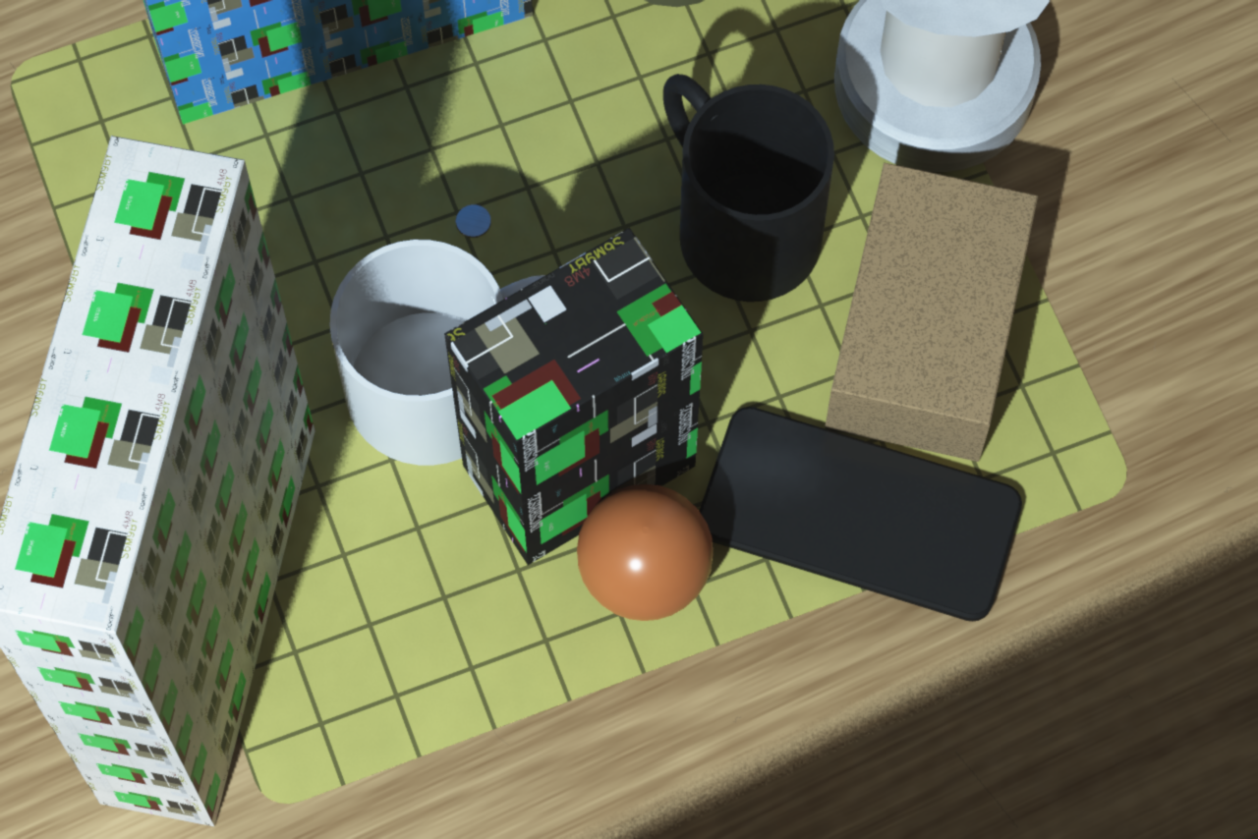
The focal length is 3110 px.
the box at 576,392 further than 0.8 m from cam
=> yes
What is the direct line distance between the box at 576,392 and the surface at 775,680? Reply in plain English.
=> Straight-line distance, the box at 576,392 to the surface at 775,680: 0.22 m.
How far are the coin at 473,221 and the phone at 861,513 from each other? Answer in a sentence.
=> The actual distance between the coin at 473,221 and the phone at 861,513 is close to 0.26 m.
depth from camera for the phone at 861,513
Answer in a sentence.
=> From the lens, the phone at 861,513 is about 1.55 m away.
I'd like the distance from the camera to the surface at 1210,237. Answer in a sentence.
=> The camera sees the surface at 1210,237 at a depth of 1.62 m.
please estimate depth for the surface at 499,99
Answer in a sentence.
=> The distance between the lens and the surface at 499,99 is 1.65 m.
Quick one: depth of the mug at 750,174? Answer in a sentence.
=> The mug at 750,174 appears at a camera distance of 1.63 m.
